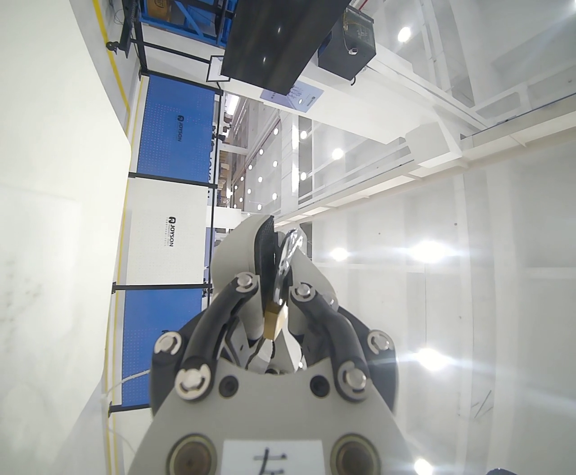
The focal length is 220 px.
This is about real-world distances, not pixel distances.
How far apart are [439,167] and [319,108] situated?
2.672 m

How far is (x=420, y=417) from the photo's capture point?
446.1cm

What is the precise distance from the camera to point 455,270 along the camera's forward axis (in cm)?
405.3

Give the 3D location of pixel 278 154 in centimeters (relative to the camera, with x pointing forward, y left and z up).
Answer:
(901.4, 4.1, 350.9)

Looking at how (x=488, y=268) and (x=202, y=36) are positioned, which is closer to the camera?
(x=202, y=36)

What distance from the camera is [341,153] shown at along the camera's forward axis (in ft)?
21.489

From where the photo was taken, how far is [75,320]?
328 mm

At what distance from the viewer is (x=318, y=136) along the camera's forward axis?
24.543 ft

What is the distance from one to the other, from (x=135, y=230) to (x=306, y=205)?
5991mm

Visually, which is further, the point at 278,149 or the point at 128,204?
the point at 278,149

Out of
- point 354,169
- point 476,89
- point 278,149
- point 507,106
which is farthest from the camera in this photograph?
point 278,149

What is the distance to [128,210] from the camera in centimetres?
276.3

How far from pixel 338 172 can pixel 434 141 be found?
3.347 m

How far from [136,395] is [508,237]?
20.075 feet

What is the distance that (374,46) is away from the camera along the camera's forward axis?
2352 millimetres

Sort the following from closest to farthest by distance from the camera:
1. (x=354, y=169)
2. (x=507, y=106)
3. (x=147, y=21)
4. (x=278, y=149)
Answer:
(x=147, y=21) → (x=507, y=106) → (x=354, y=169) → (x=278, y=149)

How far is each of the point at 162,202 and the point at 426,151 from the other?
14.029 feet

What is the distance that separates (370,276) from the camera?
18.927ft

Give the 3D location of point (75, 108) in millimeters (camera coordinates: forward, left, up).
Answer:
(261, 270, 171)

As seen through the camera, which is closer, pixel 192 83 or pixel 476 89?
pixel 192 83

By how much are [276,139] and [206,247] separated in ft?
24.312

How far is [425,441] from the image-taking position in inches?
169.92

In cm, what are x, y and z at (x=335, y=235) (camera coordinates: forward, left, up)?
(693.6, -180.9, 8.1)
